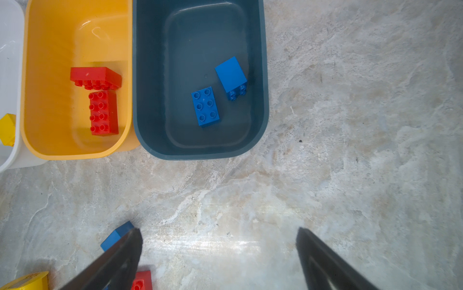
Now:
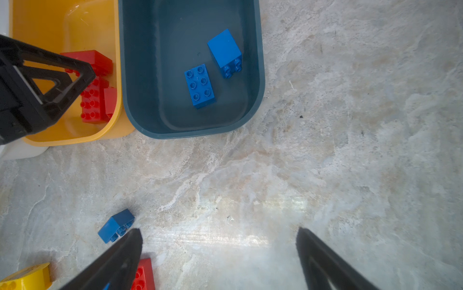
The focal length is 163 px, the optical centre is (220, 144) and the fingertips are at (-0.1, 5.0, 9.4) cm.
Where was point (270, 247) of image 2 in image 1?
[267, 264]
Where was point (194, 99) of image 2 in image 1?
[200, 120]
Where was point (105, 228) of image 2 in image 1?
[107, 241]
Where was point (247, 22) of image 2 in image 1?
[253, 50]
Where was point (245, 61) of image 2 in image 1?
[250, 85]
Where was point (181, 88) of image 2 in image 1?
[187, 107]
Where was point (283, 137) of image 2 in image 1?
[283, 159]
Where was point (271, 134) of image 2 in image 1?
[271, 156]
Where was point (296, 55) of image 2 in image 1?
[297, 83]
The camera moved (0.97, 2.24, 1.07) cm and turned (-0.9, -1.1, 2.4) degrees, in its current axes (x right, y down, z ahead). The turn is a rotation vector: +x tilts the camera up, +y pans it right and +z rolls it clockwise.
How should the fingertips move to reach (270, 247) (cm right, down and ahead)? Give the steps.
In image 1: (267, 264)
Lens distortion: small, but non-square pixels can throw off triangulation
Estimated depth: about 22.3 cm
Right of the camera: about 6.9 cm
Down from the camera: about 13.2 cm
From the fingertips = (right, down, depth) - fingertips = (6.9, 13.2, 22.3) - (-0.1, 5.0, 9.4) = (7.0, 8.2, 12.9) cm
Between the fingers? no
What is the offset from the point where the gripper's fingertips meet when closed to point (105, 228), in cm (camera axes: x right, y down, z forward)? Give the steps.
In image 1: (107, 241)
Lens distortion: small, but non-square pixels can throw off triangulation
Estimated depth: about 22.5 cm
Right of the camera: about -15.9 cm
Down from the camera: about 10.9 cm
From the fingertips = (right, down, depth) - fingertips = (-15.9, 10.9, 22.5) - (-0.1, 5.0, 9.4) = (-15.8, 5.9, 13.1) cm
Between the fingers? no
